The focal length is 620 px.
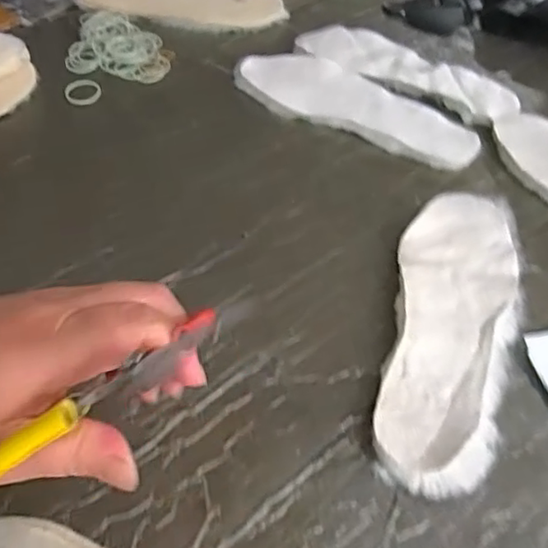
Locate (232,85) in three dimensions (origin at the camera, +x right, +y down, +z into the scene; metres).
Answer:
(-0.049, -0.224, 0.706)

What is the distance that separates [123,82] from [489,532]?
1.821 ft

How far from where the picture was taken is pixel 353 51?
2.439 ft

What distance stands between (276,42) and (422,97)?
0.213 metres

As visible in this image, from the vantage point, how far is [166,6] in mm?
779

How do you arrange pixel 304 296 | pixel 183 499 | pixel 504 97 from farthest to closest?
pixel 504 97 > pixel 304 296 > pixel 183 499

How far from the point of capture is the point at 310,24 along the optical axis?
31.61 inches

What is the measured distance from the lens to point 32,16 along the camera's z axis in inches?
30.53

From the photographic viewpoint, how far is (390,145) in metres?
0.664

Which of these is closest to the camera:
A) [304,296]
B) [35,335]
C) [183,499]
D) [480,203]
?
[35,335]

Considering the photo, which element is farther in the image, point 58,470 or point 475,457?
point 475,457

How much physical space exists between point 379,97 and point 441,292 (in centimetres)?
26.6

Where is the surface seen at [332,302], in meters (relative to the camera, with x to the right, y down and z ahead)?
(0.045, 0.018, 0.540)

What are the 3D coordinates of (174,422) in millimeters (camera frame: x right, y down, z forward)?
(-72, 99, 459)

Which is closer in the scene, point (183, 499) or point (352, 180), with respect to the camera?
point (183, 499)

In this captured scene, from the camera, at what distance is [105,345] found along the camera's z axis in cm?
24.4

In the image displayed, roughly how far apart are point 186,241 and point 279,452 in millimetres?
194

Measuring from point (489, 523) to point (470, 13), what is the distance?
0.672 m

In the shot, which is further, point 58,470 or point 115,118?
point 115,118

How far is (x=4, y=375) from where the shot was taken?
23.6 centimetres

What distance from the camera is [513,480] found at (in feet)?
1.510

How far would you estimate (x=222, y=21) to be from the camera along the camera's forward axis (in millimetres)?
777

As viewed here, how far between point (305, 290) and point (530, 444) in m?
0.187
